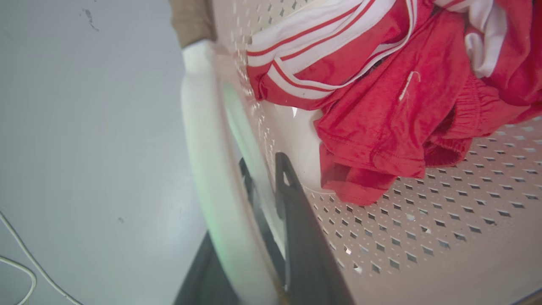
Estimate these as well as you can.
Check whether the spot at (103, 62) lies at a greater depth than the spot at (398, 160). (yes/no)
yes
Find the real distance, not the image one, between the spot at (133, 268) and the spot at (147, 37). Write numbers in words.
forty-three centimetres
What's the distance from my viewpoint to the spot at (147, 37)? Write numbers in words.
thirty-five centimetres
